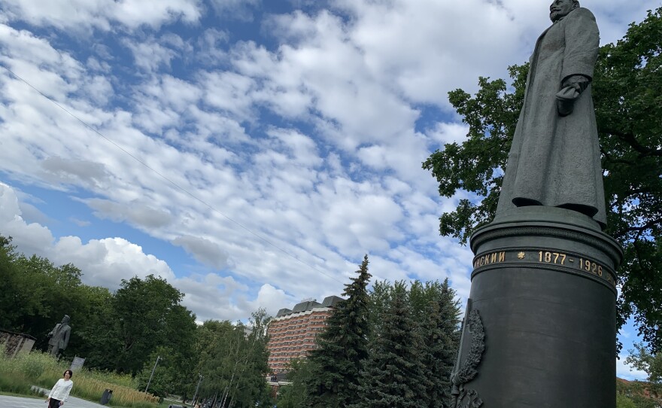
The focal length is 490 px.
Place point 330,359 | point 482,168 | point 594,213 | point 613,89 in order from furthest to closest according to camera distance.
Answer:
point 330,359 > point 482,168 > point 613,89 > point 594,213

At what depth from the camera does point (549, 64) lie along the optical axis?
6867 mm

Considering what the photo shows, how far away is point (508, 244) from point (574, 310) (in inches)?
38.1

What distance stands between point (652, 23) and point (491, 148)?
5227mm

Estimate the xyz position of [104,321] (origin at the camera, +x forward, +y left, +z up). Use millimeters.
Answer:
(51750, 24014, -12385)

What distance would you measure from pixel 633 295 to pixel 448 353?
1906 cm

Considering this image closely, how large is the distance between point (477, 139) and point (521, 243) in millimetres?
10800

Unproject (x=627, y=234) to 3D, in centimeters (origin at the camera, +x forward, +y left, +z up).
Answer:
(1431, -867, -89)

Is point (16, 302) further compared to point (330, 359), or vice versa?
point (16, 302)

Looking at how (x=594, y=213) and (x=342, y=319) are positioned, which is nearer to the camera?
(x=594, y=213)

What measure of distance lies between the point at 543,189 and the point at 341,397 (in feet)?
86.3

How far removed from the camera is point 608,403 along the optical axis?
491 cm

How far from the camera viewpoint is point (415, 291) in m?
41.6

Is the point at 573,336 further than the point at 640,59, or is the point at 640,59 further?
the point at 640,59

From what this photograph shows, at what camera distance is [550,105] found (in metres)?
6.57

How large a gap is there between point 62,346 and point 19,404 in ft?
31.1

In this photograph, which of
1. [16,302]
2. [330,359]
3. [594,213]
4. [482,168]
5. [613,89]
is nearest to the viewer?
[594,213]

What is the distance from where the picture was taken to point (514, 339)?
505 centimetres

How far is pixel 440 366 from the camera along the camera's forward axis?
3092cm

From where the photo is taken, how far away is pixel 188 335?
59.4m

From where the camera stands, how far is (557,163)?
20.7ft

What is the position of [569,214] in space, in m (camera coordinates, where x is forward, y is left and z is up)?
(5.66, -2.77, -0.13)

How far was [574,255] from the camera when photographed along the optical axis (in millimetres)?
5234
